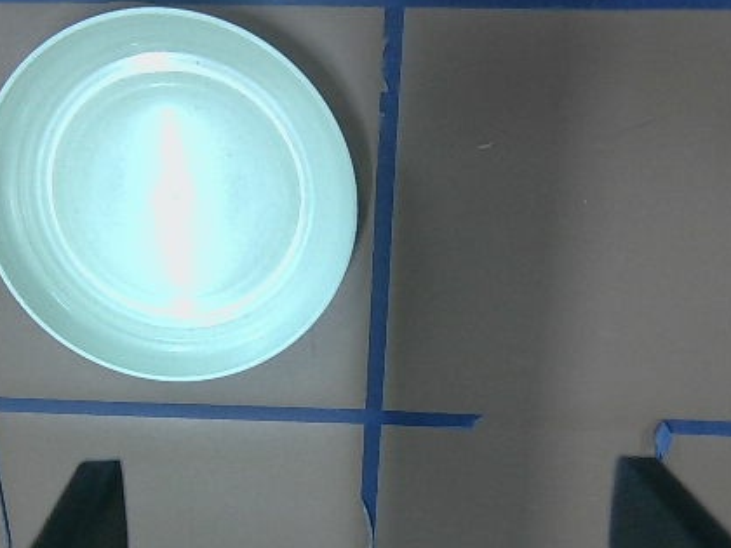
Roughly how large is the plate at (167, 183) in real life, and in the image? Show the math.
Physical span ≈ 19.7 cm
Edges: (28, 56), (304, 332)
Span in pixels = √((304 - 28)² + (332 - 56)²) = 390 px
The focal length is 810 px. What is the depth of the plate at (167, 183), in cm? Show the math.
Distance = focal length · physical span / span in pixels = 810 · 19.7 / 390 = 40.9 cm
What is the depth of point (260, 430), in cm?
49.0
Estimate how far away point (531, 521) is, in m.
0.503
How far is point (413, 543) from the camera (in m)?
0.513
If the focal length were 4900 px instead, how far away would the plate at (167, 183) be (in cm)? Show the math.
Distance = focal length · physical span / span in pixels = 4900 · 19.7 / 390 = 247.5 cm
